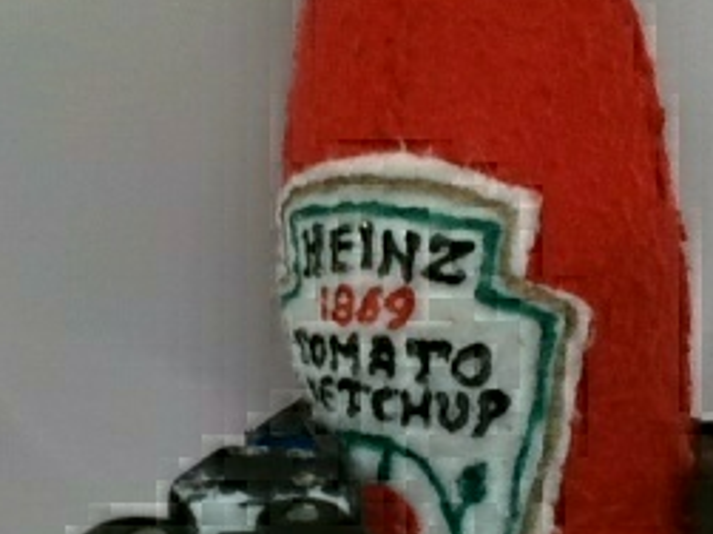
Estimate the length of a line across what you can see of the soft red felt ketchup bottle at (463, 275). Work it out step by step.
Physical size ≈ 6.9 cm
Opposite edges: (282, 275), (686, 275)
Apparent size = 686 - 282 = 404 px
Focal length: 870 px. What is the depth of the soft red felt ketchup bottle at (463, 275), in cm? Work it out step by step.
Distance = focal length × physical size / apparent size = 870 × 6.9 / 404 = 14.9 cm
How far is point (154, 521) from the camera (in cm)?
10.3
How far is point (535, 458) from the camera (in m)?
0.144
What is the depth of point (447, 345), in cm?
14.0
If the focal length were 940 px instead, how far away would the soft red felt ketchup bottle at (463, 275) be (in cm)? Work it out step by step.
Distance = focal length × physical size / apparent size = 940 × 6.9 / 404 = 16.1 cm
